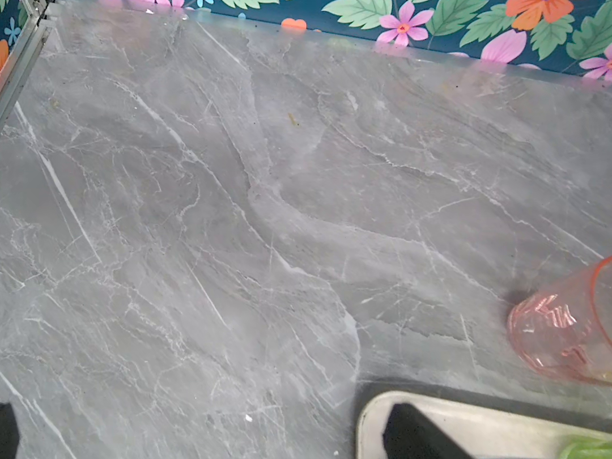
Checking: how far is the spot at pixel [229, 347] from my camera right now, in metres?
0.323 m
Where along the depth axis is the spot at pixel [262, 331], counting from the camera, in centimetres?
33.5 cm
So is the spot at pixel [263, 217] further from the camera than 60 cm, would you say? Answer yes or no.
No
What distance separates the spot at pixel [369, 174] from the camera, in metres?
0.424 m
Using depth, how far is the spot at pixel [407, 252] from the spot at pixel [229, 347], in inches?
7.4 in
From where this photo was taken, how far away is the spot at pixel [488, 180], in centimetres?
45.6 cm
